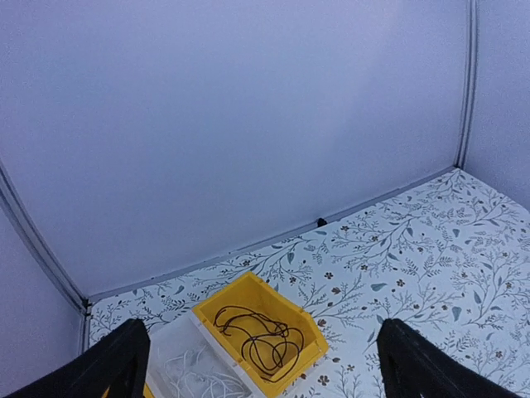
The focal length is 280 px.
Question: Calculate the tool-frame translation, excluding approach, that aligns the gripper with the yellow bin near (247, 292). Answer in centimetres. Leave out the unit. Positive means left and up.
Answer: 2.7, -26.0

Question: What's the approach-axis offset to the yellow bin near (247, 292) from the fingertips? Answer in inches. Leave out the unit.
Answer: 11.1

